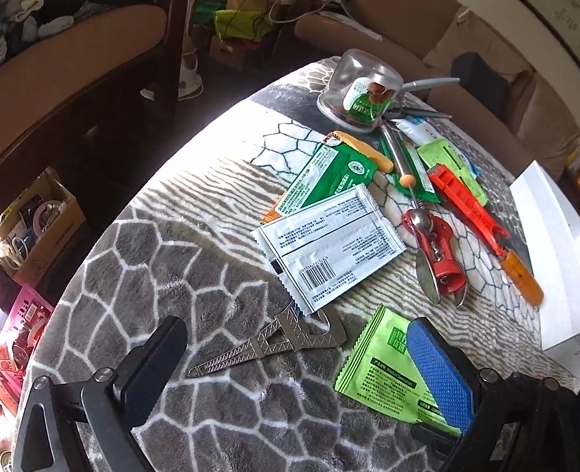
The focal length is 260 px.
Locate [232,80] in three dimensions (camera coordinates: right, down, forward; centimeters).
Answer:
(-27.1, -72.6, 106.0)

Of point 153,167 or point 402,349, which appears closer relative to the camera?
point 402,349

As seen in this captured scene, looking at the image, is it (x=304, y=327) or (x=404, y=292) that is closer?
(x=304, y=327)

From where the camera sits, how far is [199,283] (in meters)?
0.15

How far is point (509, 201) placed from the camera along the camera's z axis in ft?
1.32

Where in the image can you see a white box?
(554, 249)

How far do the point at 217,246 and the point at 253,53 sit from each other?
1.23 m

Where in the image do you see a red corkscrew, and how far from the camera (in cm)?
(438, 246), 22.6 cm

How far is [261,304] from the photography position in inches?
6.21

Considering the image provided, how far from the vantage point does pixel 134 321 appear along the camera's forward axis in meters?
0.13

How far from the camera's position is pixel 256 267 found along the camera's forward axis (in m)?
0.17

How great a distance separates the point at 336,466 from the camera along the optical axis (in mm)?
110

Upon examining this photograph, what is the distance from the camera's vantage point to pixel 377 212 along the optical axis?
21.6 centimetres

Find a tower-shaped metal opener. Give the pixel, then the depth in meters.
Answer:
(272,344), 0.146 meters

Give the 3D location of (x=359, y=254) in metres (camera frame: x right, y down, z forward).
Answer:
(0.052, 0.014, 0.192)

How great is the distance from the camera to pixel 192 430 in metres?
0.10

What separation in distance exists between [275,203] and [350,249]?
0.222ft

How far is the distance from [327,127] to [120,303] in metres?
0.27

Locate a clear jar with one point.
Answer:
(362,92)

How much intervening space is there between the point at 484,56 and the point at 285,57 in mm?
1078

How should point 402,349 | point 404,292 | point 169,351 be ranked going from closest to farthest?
point 169,351
point 402,349
point 404,292
